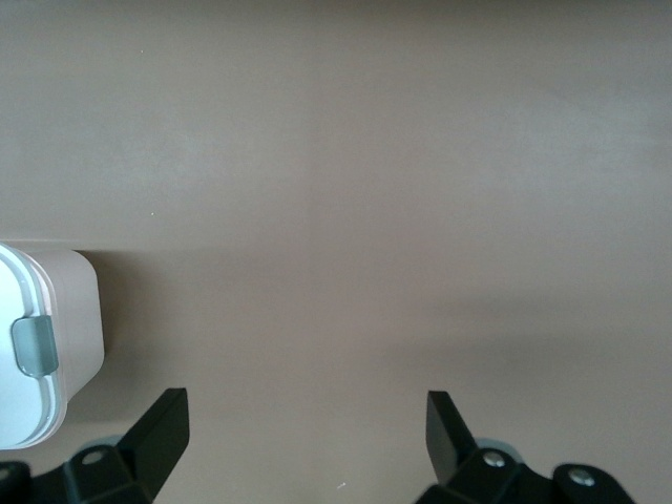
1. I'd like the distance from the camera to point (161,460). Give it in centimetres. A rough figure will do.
approximately 14 centimetres
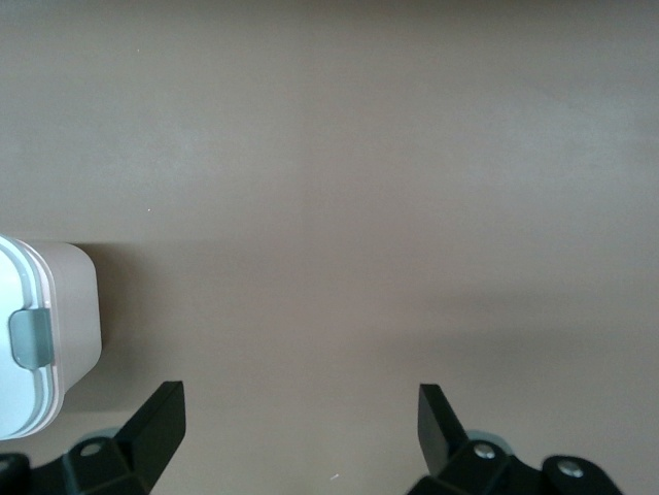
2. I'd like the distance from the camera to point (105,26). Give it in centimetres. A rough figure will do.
approximately 54 centimetres
